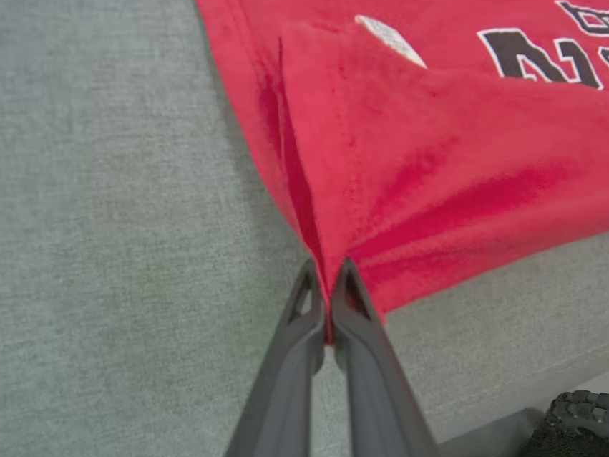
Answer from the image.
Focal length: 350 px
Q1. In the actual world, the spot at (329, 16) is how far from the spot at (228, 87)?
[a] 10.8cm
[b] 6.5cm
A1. b

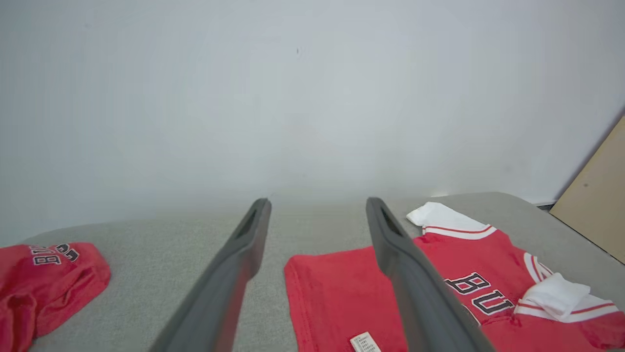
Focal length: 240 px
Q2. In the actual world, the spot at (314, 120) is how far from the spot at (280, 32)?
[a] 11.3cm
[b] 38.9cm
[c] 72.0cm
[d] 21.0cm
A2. d

